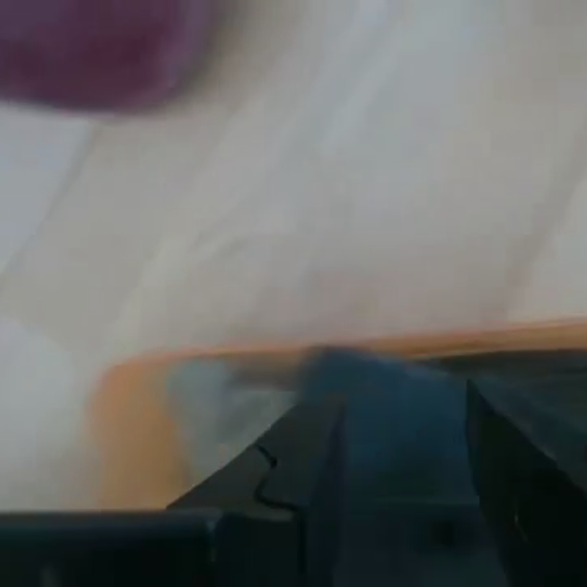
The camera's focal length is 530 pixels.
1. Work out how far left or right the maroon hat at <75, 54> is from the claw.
Left 4.9 inches
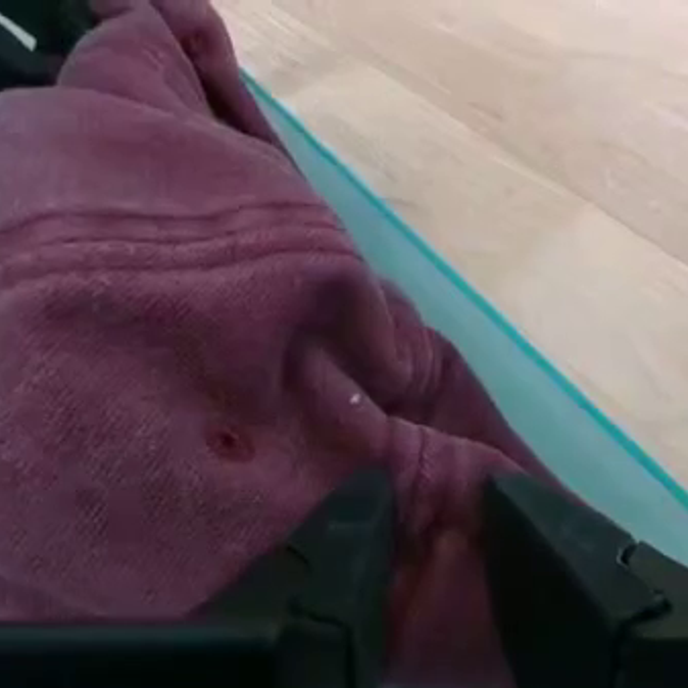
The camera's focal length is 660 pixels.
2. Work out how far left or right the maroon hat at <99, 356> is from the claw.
Left 1.9 inches
